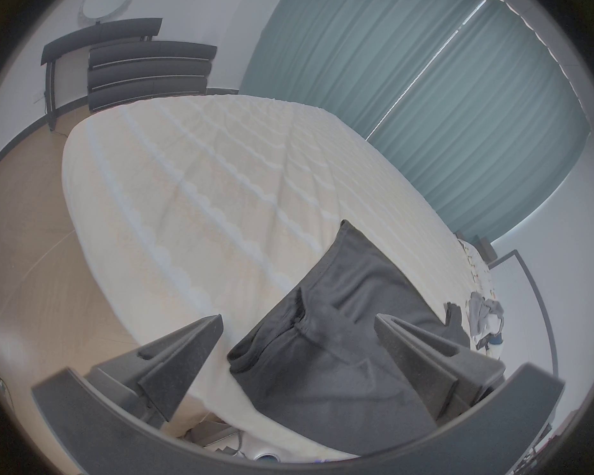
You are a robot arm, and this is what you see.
depth of pixel (306,352)

14.6 centimeters

Seen from the camera, which is farther off, pixel (293,298) or pixel (390,261)?

Pixel (390,261)

Do you think pixel (309,305) or pixel (277,372) is closer to the camera?

Pixel (277,372)

What distance is pixel (294,214) from the camera at?

25.1 centimeters

If I'm looking through this camera, how far away is pixel (365,264)?

25.9 centimeters

For the log: distance between pixel (390,261) and pixel (294,214)?

20.7 centimeters

Checking: how far is pixel (306,352) from pixel (365,264)?

16.9 centimeters

